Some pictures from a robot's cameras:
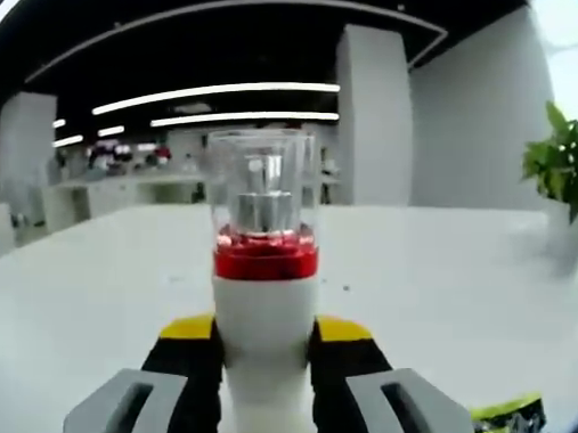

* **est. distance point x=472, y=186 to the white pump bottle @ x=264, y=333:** 2.83 m.
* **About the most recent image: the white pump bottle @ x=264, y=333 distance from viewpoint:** 0.08 m.
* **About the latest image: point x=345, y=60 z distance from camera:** 2.35 m.
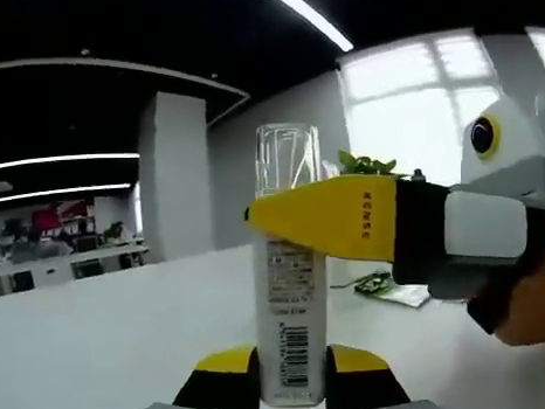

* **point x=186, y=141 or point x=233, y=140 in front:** Point x=186, y=141.
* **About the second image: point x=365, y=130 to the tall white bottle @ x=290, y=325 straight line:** 2.56 m.
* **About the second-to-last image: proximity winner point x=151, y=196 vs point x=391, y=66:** Point x=391, y=66.
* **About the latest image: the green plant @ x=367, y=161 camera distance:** 0.98 m.
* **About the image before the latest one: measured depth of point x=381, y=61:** 2.13 m.
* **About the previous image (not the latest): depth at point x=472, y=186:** 2.05 m.
